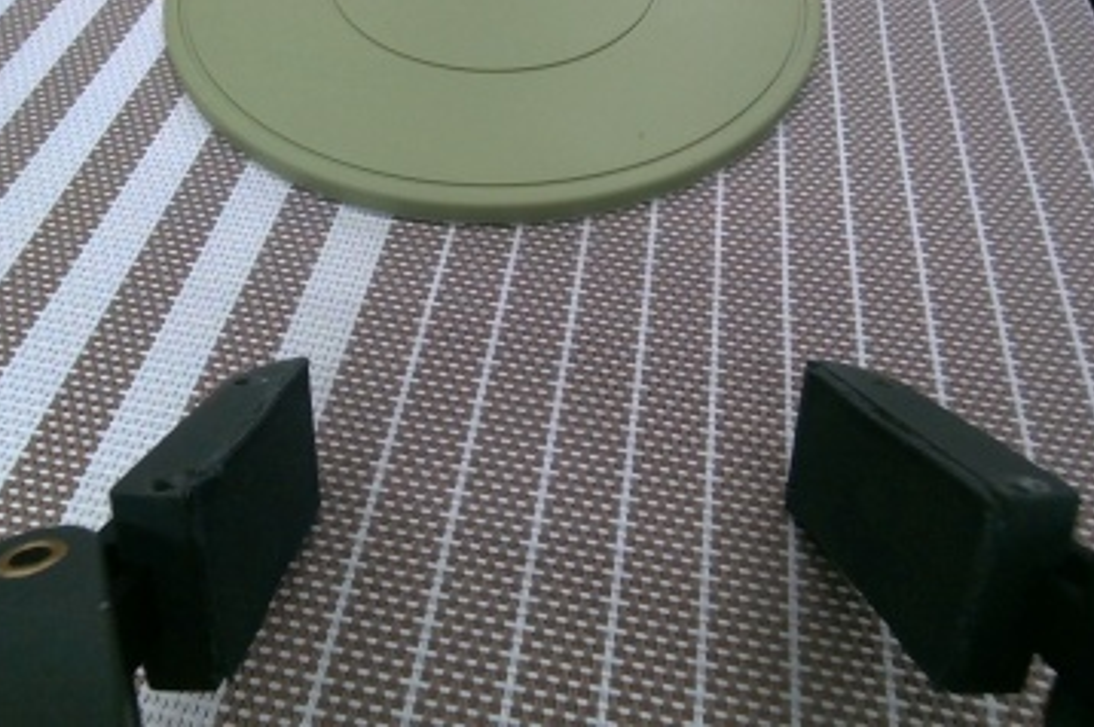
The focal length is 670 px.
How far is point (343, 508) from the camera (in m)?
0.10
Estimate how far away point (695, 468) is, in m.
0.11
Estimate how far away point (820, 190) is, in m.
0.14
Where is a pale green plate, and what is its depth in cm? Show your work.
Location: (453, 108)
Endpoints: (200, 108), (786, 108)
Apparent size = 786 - 200 = 586 px
Physical size ≈ 12.5 cm
Depth = focal length * physical size / apparent size = 670 * 12.5 / 586 = 14.3 cm
